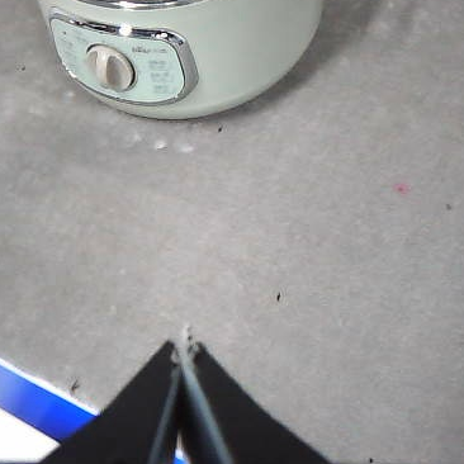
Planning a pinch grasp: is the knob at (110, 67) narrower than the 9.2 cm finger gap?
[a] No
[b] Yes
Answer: b
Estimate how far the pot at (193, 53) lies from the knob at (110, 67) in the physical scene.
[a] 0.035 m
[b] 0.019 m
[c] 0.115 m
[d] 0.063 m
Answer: d
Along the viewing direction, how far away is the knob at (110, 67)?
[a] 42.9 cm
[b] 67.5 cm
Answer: a
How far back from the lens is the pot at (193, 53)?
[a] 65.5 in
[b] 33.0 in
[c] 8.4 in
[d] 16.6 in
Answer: d
